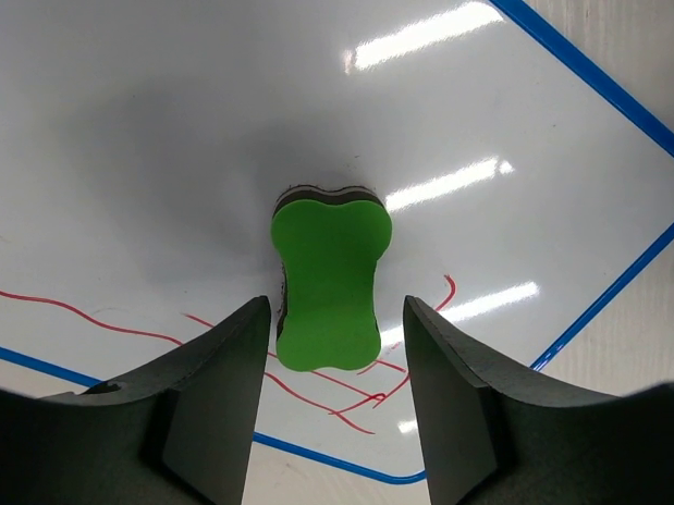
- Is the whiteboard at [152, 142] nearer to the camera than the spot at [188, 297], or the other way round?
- the whiteboard at [152, 142]
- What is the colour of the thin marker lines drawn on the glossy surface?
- Red
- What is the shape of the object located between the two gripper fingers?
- Bone-like, with a narrowed middle
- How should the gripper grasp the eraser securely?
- Close the fingers gently on opposite sides of its narrow middle.
